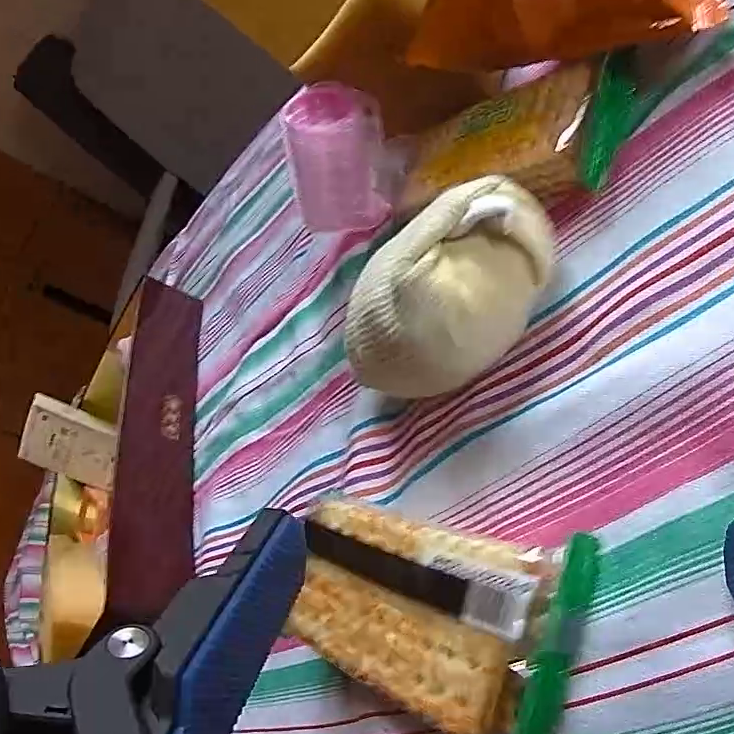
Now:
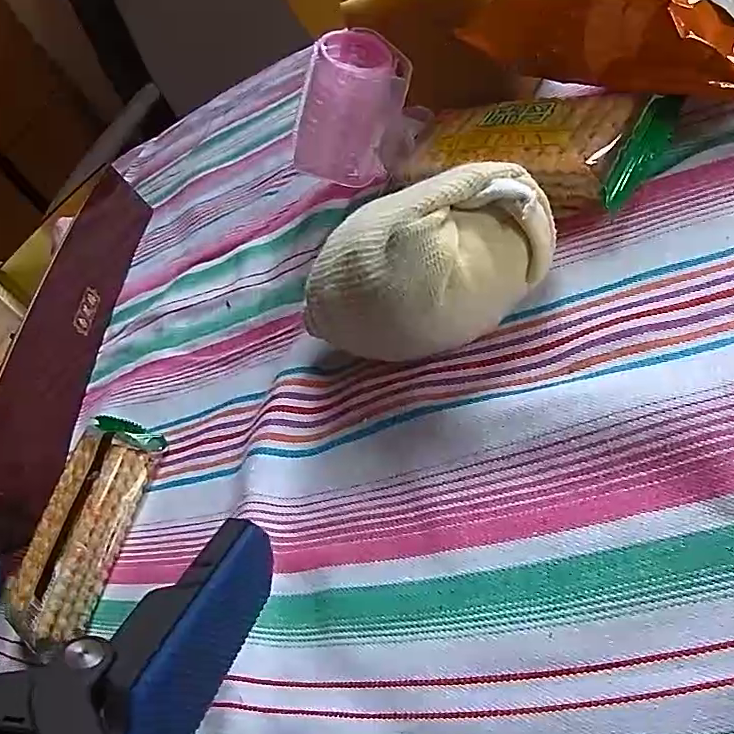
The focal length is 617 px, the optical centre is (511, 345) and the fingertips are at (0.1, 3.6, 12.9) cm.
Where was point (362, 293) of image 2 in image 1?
[389, 346]
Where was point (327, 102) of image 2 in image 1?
[313, 165]
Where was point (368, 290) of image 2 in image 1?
[392, 343]
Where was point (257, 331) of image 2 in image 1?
[323, 393]
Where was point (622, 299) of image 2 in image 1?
[628, 272]
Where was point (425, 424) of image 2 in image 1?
[481, 445]
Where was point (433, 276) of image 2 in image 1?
[442, 315]
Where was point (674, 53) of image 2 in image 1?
[608, 7]
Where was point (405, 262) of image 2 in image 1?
[412, 311]
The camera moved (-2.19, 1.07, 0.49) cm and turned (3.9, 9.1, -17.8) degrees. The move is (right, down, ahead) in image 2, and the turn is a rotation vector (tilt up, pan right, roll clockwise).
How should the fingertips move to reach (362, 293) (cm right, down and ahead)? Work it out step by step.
In image 1: (389, 346)
Lens distortion: small
With the camera's turn undone = (389, 346) rotated by (-3.9, -9.1, 17.8) degrees = (284, 334)
Parallax in x = 284 - 362 = -78 px
Pixels from centre = 284 - 511 = -227 px
Depth = (focal length · move right - pixels from centre · move ahead) / parallax = (617 · (-2.19) - (-227) · 0.49) / (-78) = (-1351.23 - (-111.23)) / (-78) = -1240 / (-78) = 15.9 cm
Right of the camera = (x - centre x) · depth / focal length = (362 - 511) · 15.9 / 617 = -3.8 cm
Down from the camera = (y - centre y) · depth / focal length = (293 - 345) · 15.9 / 617 = -1.3 cm
Offset = (right, down, depth) - fingertips = (-3.8, -1.3, 15.9) - (0.1, 3.6, 12.9) = (-3.9, -4.9, 3.0) cm
Between the fingers? no
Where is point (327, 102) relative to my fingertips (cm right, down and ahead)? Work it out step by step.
In image 1: (313, 165)
Lens distortion: too large to triangulate
Depth by eye ≈ 22.9 cm
Right of the camera ≈ -7.5 cm
Down from the camera ≈ -9.9 cm
Offset = (right, down, depth) - fingertips = (-7.5, -9.9, 22.9) - (0.1, 3.6, 12.9) = (-7.6, -13.5, 10.0) cm
Between the fingers? no
